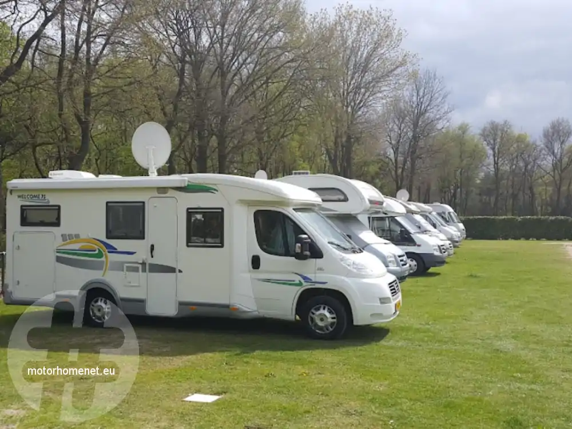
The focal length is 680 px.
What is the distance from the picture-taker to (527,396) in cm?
689

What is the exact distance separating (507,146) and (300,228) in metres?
64.6

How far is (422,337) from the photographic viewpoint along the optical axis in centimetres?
1009

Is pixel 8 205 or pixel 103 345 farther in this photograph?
pixel 8 205

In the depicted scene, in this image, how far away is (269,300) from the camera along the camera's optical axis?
10.0 metres

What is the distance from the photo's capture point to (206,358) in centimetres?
853

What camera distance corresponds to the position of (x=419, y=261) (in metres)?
19.8

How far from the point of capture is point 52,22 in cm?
1806

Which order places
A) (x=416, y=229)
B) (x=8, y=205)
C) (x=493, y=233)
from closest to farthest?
(x=8, y=205) < (x=416, y=229) < (x=493, y=233)

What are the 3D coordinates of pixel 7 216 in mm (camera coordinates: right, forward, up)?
(-4690, 11367, -34)

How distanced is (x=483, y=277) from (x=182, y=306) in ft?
38.2

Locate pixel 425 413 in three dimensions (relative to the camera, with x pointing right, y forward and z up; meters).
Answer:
(1.29, 6.25, -1.84)

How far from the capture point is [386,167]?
55.3m

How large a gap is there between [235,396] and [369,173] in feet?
155

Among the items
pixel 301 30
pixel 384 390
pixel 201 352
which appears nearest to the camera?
pixel 384 390

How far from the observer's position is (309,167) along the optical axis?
133 feet

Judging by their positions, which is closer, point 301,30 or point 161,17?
point 161,17

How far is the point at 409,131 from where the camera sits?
52125mm

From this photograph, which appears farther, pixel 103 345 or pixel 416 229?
pixel 416 229

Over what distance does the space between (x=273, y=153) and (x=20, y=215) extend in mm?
24946

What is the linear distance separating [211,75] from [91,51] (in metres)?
7.91

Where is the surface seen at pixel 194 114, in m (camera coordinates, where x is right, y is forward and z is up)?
(-3.48, 25.62, 3.81)

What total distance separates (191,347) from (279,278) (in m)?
1.64
